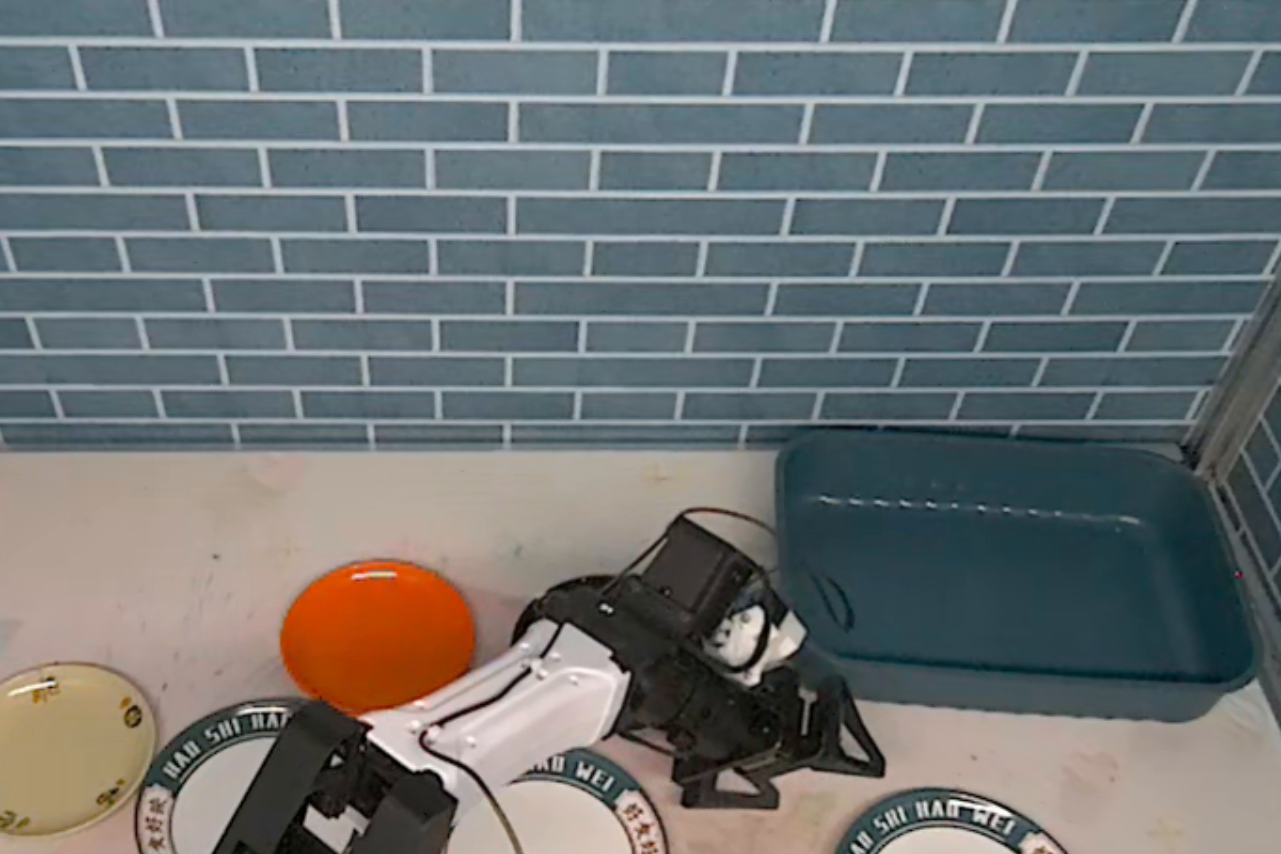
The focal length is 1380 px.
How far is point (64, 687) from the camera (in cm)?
107.7
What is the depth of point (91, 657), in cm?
110.5
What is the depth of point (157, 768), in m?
1.02
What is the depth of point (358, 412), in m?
1.25
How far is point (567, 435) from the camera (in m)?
1.28
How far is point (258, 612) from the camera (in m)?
1.13
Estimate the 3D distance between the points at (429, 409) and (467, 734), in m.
0.62
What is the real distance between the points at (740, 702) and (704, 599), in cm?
8.4
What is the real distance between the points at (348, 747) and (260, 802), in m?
0.05
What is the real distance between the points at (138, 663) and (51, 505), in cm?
22.1
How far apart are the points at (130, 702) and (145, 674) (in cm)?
4.0
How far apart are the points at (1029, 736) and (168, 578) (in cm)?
70.6
